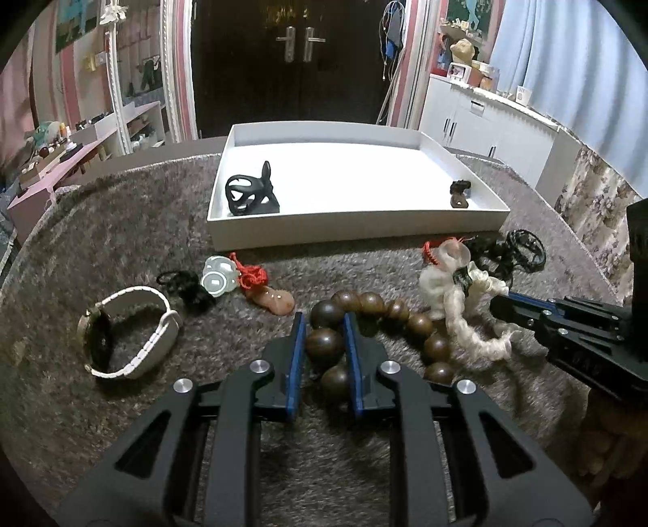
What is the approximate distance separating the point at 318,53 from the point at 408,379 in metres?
1.852

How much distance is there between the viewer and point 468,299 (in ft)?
0.520

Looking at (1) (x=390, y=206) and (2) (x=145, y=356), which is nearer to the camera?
(2) (x=145, y=356)

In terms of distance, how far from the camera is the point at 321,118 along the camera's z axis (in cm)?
164.8

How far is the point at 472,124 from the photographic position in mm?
1004

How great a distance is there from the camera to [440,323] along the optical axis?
0.547ft

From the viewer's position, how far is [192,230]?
0.210m

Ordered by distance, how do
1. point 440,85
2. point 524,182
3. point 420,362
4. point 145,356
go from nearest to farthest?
1. point 145,356
2. point 420,362
3. point 524,182
4. point 440,85

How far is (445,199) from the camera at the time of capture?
11.52 inches

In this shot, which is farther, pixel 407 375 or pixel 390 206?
pixel 390 206

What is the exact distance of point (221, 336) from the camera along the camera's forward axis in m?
0.146

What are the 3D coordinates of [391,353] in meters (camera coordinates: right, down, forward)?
(0.044, 0.061, 0.150)

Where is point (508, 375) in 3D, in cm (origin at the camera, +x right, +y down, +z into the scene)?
(14.0, 8.9, 13.6)

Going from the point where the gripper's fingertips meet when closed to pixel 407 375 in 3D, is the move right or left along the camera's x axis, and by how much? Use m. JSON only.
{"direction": "right", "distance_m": 0.028}

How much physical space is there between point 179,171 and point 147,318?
22.4 centimetres

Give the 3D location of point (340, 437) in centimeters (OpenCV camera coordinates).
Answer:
(0.9, 9.7, 11.1)

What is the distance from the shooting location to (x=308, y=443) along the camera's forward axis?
107 millimetres

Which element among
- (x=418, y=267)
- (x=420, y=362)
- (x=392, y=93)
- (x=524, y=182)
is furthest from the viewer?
(x=392, y=93)

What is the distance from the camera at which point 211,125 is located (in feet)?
4.913

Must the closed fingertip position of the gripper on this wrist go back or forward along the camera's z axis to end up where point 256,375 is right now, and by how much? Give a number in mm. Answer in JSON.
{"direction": "back", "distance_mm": 56}

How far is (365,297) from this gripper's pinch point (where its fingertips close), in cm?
3.6

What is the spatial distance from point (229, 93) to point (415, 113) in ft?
4.210

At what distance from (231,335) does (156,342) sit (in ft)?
0.163

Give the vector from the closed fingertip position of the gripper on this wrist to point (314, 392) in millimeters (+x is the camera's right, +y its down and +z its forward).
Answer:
(-5, 42, -2)

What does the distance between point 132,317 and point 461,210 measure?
30.2cm

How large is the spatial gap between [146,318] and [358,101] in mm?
1910

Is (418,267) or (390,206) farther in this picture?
(390,206)
